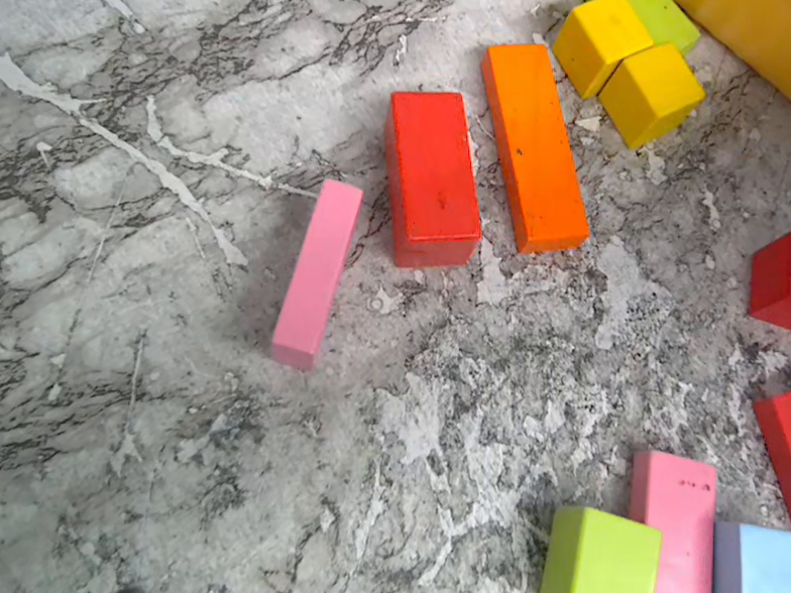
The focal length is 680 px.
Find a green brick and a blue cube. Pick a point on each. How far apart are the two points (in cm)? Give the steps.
Green brick: pixel (599, 571), depth ~ 21.7 cm
Blue cube: pixel (761, 563), depth ~ 23.2 cm
Offset across the image ~ 5.8 cm
Depth offset = 23.2 - 21.7 = 1.5 cm
Total distance = sqrt(offset across the image**2 + depth offset**2) = sqrt(5.8**2 + 1.5**2) = 6.0 cm
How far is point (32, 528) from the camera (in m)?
0.208
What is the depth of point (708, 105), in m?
0.333
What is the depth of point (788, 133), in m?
0.340
